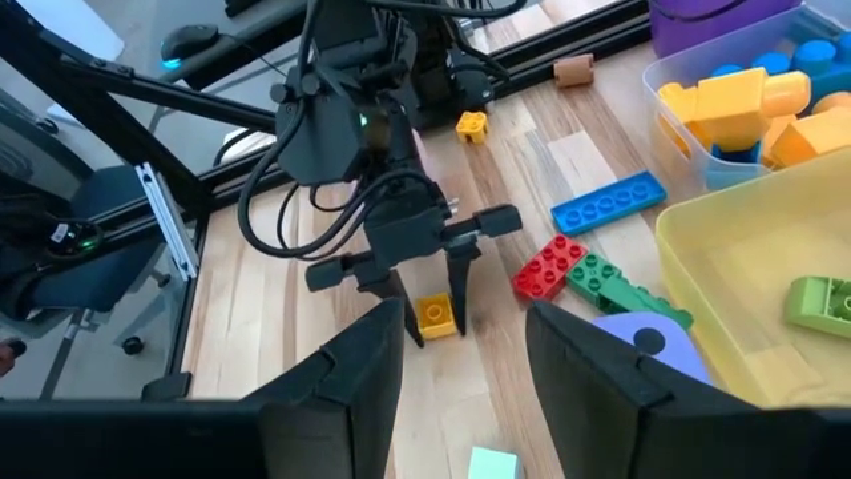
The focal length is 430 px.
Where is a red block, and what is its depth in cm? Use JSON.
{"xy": [539, 281], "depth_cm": 36.7}
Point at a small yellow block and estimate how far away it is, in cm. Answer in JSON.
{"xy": [435, 318], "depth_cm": 37.4}
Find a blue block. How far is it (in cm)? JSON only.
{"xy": [592, 210], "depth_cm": 40.1}
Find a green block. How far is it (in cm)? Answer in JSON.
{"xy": [817, 308], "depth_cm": 28.7}
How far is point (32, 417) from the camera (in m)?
0.035
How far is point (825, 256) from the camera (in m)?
0.322
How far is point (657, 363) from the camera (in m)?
0.071
